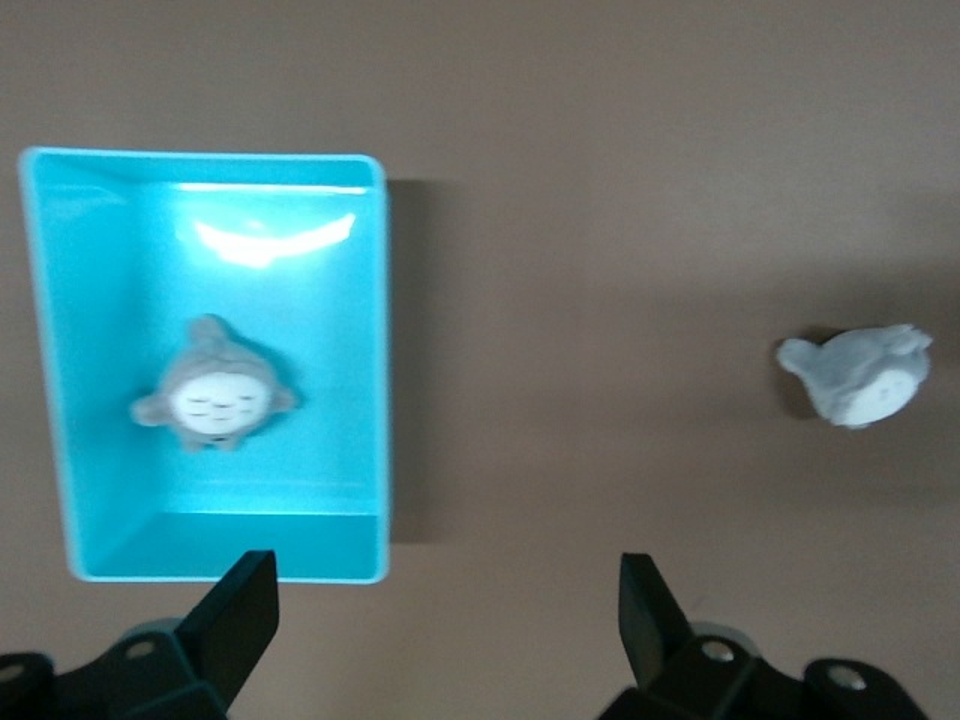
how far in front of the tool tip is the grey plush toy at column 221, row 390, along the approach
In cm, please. Roughly 29.3 cm
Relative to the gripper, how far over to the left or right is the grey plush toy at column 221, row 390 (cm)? Left: 19.7 cm
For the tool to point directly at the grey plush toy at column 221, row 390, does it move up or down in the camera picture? Up
